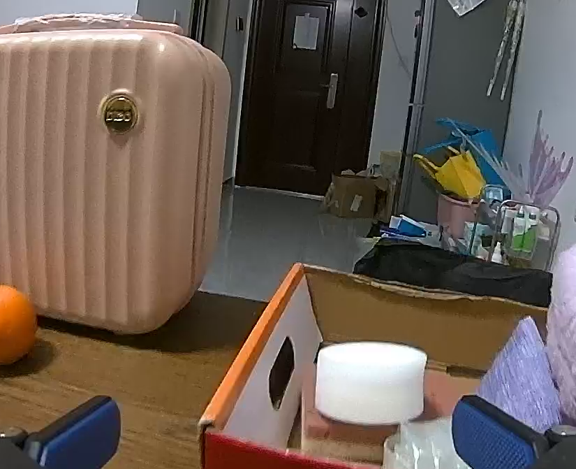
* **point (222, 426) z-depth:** 206 millimetres
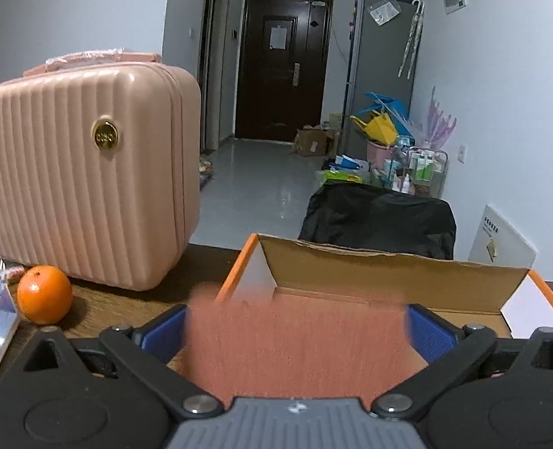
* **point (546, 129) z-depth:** 798 millimetres
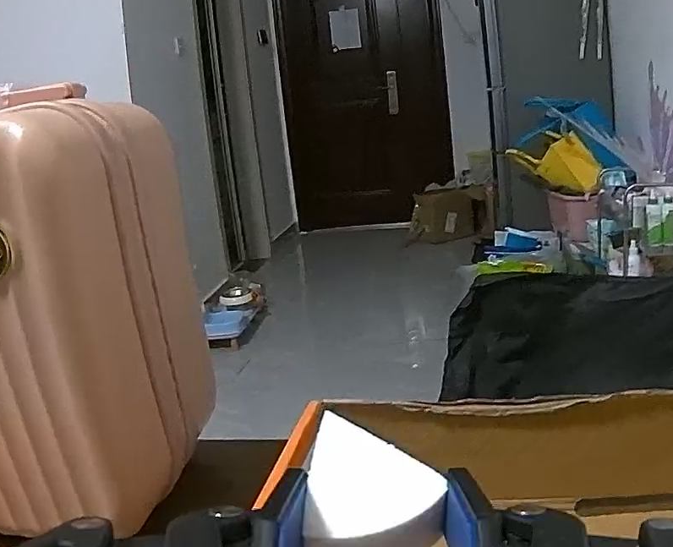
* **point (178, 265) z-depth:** 361 millimetres
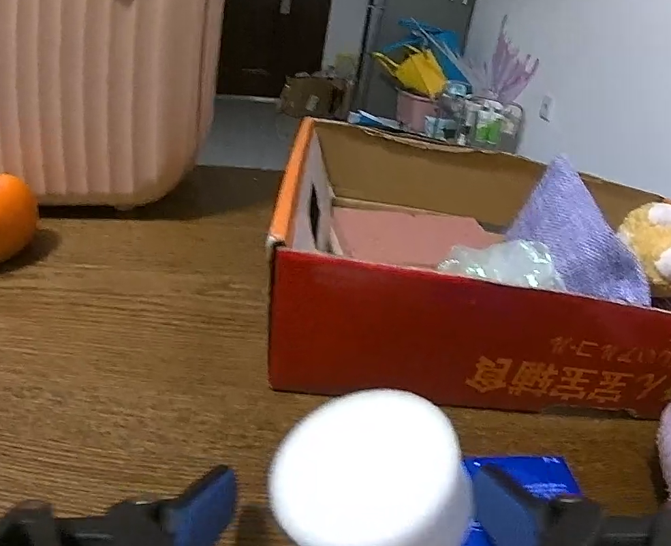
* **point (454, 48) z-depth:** 2249 millimetres
